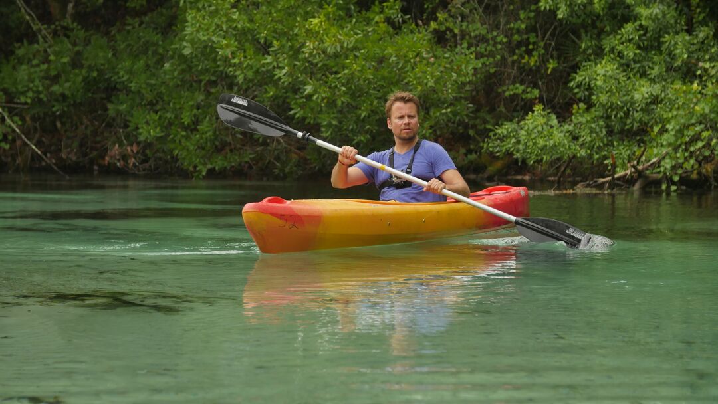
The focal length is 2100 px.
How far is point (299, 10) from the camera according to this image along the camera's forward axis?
28214 mm

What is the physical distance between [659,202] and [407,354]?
1554cm

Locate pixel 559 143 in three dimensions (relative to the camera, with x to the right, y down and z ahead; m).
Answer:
(2.33, -0.68, 24.48)

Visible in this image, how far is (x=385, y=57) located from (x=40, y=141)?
38.9 feet

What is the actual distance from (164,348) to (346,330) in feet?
2.74

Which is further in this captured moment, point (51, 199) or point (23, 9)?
point (23, 9)

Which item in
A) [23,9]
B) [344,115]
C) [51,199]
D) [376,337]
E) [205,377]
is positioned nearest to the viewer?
[205,377]

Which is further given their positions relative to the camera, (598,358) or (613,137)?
(613,137)

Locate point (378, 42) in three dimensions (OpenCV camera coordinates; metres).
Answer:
(0.25, -2.05, 27.09)

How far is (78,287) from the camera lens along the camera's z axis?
31.7 feet

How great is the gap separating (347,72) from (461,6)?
15.7ft

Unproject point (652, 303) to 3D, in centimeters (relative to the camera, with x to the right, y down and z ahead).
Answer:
(121, 42, 869)

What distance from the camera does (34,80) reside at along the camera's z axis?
3371cm

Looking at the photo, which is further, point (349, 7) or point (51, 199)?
point (349, 7)

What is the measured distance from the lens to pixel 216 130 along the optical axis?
30.8 m

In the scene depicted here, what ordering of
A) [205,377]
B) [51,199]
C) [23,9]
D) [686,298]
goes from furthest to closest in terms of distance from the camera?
[23,9] → [51,199] → [686,298] → [205,377]

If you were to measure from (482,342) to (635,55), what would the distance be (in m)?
19.4

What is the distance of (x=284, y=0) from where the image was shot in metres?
27.9

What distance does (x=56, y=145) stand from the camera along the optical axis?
37902mm

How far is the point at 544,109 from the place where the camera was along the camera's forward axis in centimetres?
3052

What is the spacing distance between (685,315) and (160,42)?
84.7 feet

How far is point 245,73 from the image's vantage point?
28366 mm

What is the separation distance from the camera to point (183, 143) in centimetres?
3072
